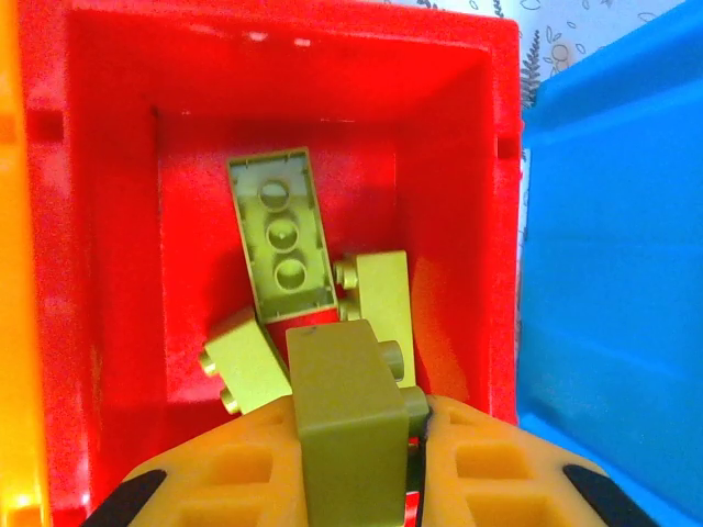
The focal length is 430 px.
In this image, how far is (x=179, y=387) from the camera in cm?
17.3

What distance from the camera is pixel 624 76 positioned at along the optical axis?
0.137m

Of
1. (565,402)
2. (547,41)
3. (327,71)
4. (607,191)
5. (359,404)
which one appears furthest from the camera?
(547,41)

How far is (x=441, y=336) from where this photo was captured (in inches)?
5.78

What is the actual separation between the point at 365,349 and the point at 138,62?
0.098m

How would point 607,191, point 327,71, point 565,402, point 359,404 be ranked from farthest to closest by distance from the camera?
1. point 565,402
2. point 607,191
3. point 327,71
4. point 359,404

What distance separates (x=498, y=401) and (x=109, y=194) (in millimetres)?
123

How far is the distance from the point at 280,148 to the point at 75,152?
0.088 meters

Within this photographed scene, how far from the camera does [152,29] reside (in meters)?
0.099

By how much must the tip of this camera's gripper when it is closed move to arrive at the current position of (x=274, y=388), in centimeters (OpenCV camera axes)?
(-3.0, 0.9, 5.7)

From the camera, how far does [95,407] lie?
102 millimetres

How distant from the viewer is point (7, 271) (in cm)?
9.3

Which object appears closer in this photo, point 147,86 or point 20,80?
point 20,80

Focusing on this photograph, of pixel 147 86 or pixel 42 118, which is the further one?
pixel 147 86

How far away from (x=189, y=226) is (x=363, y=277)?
0.073 meters

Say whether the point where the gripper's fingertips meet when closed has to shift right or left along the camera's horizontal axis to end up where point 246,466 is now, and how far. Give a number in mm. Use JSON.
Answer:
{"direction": "left", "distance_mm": 20}

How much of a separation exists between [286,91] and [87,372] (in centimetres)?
10.0

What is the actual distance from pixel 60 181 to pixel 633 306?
0.167 meters

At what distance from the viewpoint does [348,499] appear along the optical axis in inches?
2.98

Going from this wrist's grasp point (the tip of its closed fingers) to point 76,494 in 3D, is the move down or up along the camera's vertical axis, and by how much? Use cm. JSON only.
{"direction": "down", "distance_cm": 1.9}

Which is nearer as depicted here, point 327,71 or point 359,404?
point 359,404

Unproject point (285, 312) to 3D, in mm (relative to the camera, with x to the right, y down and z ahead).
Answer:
(-28, 19, 169)

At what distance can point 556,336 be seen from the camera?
0.182 m

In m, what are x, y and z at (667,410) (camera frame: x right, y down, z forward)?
(0.092, 0.043, 0.125)

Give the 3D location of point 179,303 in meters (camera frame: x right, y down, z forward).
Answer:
(-0.070, 0.016, 0.171)

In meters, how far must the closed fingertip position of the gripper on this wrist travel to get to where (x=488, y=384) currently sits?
0.046

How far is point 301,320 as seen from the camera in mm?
180
